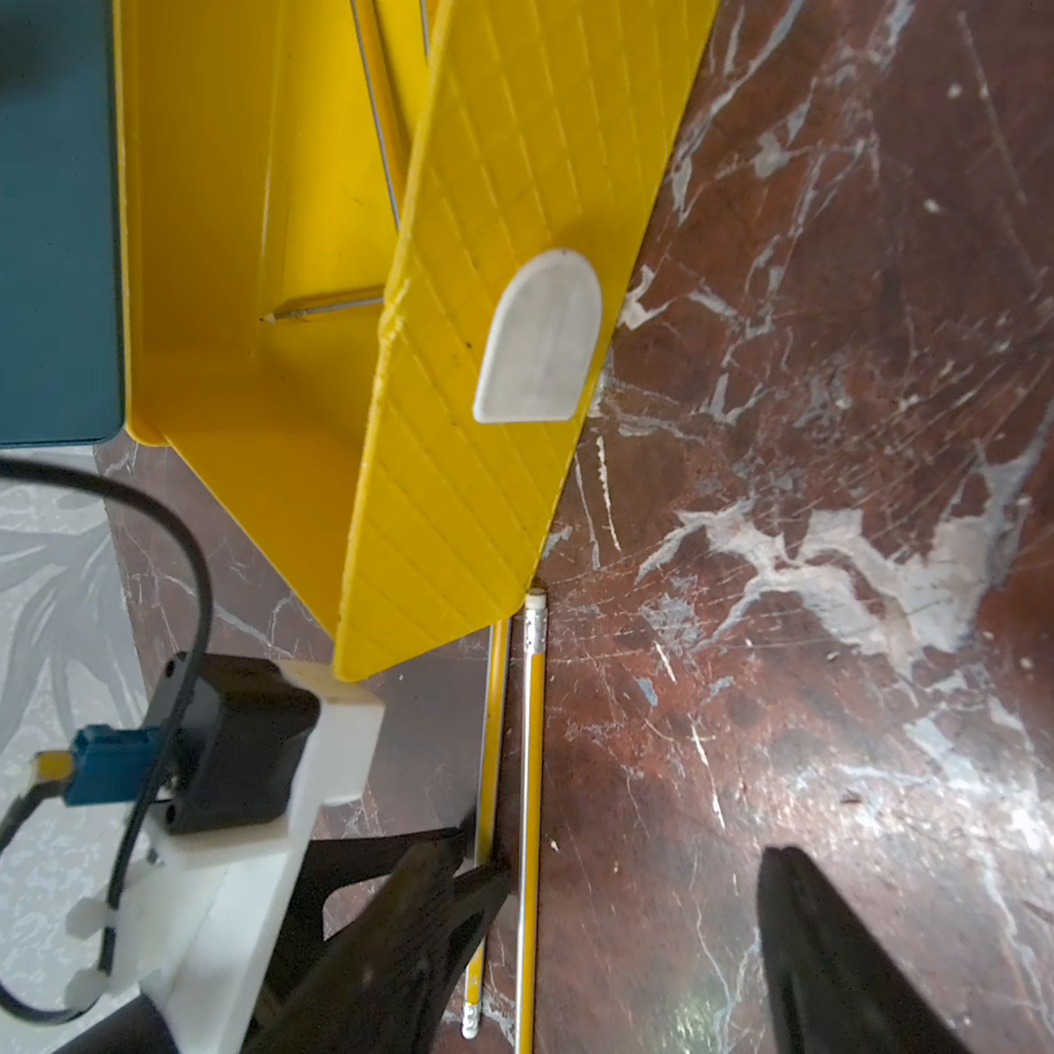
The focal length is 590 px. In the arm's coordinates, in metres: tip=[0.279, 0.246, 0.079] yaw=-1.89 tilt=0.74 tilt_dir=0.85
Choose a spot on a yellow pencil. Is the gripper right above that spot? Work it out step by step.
Yellow pencil: at (484, 832)
Spot straight below the gripper: (790, 700)
Gap right in the image: about -0.117 m
Gap up in the image: about -0.088 m
Image right, in the arm's axes = (cos(yaw), sin(yaw)) = (cos(-1.89), sin(-1.89)) = (-0.314, -0.949)
Image up, in the arm's axes = (-sin(yaw), cos(yaw)) = (0.949, -0.314)
Move = gap right * image right + gap up * image up = -0.117 * (-0.314, -0.949) + (-0.088) * (0.949, -0.314) = (-0.047, 0.139) m
Target = tip + move = (0.279, 0.246) + (-0.047, 0.139) = (0.232, 0.385) m
Distance to move = sqrt((-0.047)^2 + 0.139^2) = 0.147 m
Lined up (within 0.02 m)? 0.147 >= 0.02, so no
